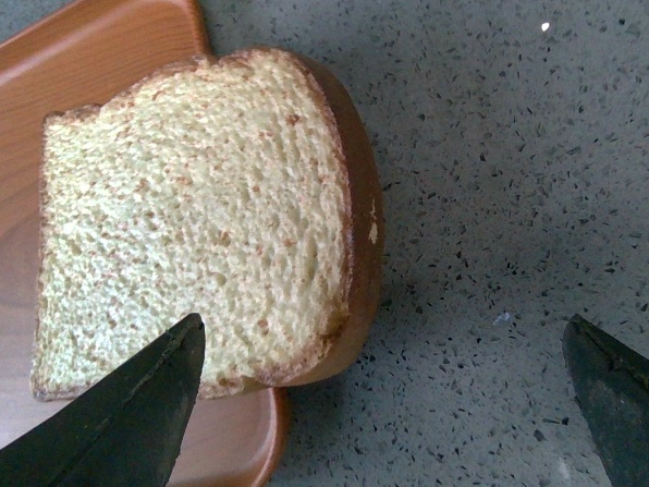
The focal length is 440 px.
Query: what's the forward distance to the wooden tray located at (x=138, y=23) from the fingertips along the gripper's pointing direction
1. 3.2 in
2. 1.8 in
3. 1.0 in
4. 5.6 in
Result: 4
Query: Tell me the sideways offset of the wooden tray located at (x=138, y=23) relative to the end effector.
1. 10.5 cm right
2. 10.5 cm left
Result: 2
